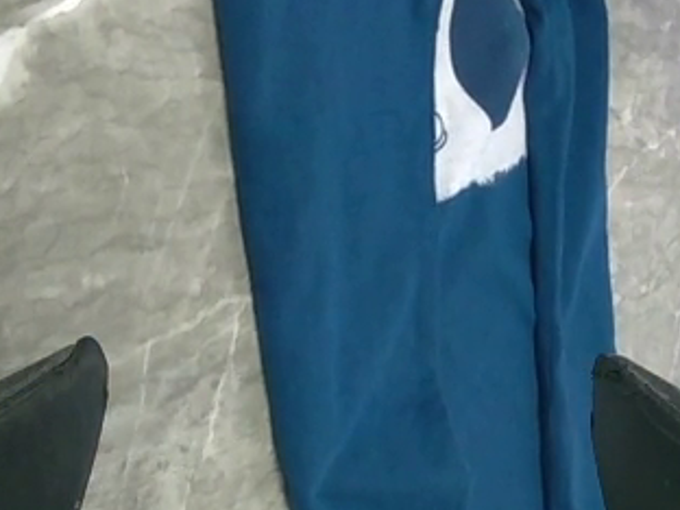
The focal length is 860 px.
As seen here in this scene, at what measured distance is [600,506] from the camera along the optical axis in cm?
49.0

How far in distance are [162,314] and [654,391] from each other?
0.543 ft

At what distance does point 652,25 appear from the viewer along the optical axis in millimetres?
491

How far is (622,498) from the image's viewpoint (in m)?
0.127

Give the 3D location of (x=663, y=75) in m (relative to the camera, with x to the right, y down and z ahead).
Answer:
(0.198, -0.110, 0.512)

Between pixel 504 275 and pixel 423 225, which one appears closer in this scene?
pixel 423 225

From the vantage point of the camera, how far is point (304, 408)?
0.954 ft

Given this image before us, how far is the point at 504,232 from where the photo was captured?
383 millimetres

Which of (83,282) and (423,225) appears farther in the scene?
(423,225)

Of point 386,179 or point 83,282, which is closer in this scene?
point 83,282

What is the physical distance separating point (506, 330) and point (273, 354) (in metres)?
0.148

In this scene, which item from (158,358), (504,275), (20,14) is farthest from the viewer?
(504,275)

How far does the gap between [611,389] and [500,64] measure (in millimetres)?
249

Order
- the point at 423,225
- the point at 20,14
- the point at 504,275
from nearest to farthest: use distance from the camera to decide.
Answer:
the point at 20,14 < the point at 423,225 < the point at 504,275

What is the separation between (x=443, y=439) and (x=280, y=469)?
85 mm

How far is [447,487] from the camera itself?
360 millimetres

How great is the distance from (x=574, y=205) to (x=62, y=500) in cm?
34.0

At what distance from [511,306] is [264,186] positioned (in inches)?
6.62

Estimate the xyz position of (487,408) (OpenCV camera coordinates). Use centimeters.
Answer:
(6.8, 7.0, 38.8)

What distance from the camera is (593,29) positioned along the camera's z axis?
0.417m

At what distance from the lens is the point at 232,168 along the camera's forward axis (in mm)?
268

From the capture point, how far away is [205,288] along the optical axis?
0.264 m

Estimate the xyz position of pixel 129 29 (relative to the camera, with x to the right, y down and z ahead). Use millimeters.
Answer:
(-57, -62, 237)
